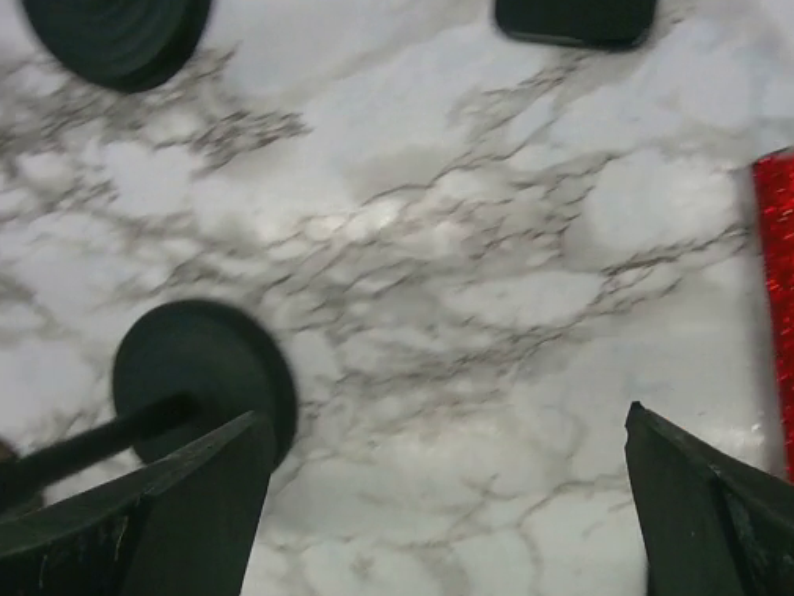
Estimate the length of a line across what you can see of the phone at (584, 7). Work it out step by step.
Actual size ~ 6.9 cm
Edges: (496, 7), (654, 7)
Size in pixels = 654 - 496 = 158 px
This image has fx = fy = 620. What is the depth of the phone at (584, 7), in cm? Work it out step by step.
Distance from the camera = focal length * actual size / size in pixels = 620 * 6.9 / 158 = 27.1 cm
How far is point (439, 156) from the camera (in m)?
0.295
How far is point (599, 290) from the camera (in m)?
0.288
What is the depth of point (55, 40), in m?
0.319
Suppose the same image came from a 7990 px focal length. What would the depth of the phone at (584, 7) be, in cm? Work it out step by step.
Distance from the camera = focal length * actual size / size in pixels = 7990 * 6.9 / 158 = 348.9 cm
